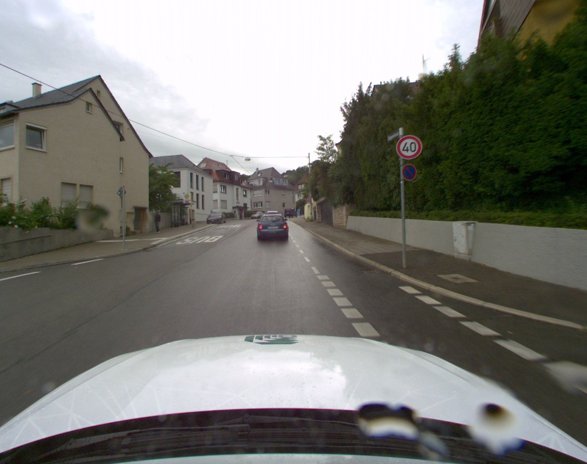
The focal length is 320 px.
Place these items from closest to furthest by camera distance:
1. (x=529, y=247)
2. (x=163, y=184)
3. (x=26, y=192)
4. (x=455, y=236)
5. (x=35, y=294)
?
(x=35, y=294)
(x=529, y=247)
(x=455, y=236)
(x=26, y=192)
(x=163, y=184)

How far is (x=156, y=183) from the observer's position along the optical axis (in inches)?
1266

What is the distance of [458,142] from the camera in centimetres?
923

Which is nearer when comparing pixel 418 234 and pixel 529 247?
pixel 529 247

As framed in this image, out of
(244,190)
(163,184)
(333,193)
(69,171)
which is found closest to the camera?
(69,171)

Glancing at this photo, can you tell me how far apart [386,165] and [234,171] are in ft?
183

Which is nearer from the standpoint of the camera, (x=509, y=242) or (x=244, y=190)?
(x=509, y=242)

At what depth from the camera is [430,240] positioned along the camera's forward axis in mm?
10990

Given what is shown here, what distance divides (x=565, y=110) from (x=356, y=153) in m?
12.9

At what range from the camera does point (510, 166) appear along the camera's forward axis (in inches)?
334

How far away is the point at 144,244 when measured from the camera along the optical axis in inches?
626

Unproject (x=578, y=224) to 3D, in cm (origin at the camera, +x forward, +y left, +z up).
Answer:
(662, -539, 16)

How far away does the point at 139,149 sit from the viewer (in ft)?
86.0

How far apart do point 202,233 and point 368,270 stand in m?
17.4

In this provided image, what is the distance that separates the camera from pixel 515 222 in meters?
7.82

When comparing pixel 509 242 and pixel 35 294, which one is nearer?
pixel 35 294

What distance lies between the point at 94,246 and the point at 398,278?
15409 mm

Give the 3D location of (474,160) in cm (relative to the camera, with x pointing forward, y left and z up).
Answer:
(895, -480, 191)

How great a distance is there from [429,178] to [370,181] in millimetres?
5902

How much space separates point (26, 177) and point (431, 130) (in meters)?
19.6

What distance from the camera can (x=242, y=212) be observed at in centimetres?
6888

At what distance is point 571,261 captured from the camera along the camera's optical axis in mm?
6384

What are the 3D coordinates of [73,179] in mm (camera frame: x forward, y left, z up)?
(18435, 13540, 3148)
